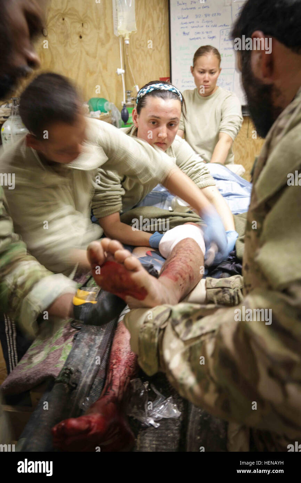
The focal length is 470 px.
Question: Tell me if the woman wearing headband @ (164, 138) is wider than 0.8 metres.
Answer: No.

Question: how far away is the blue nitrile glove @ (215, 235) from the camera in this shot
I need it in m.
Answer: Its depth is about 1.61 metres.

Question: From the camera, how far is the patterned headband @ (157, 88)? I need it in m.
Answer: It's 1.79 metres away.

